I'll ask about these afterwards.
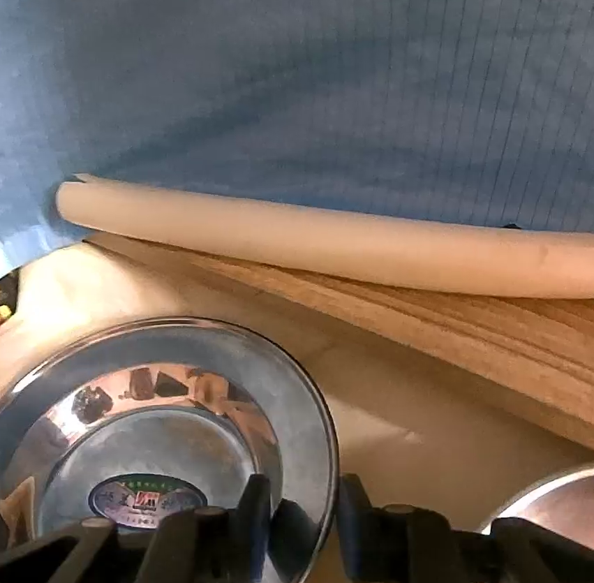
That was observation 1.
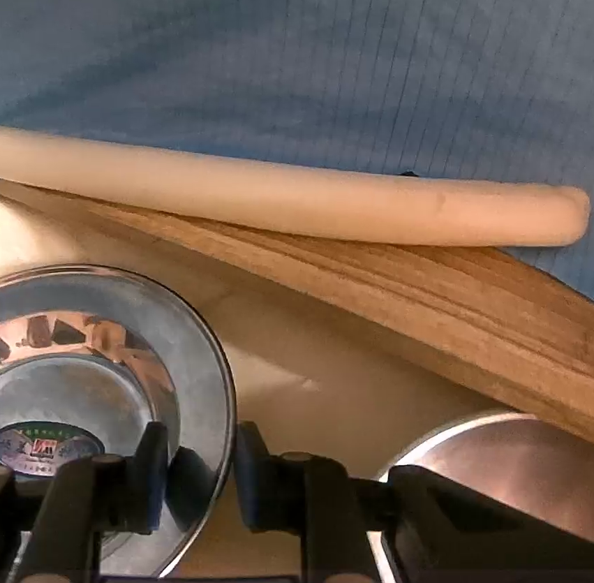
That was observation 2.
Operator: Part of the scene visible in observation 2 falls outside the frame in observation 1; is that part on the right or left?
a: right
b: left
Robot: a
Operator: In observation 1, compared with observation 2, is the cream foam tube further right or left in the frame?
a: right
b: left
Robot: a
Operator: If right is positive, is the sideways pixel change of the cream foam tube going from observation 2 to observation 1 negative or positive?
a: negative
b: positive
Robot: b
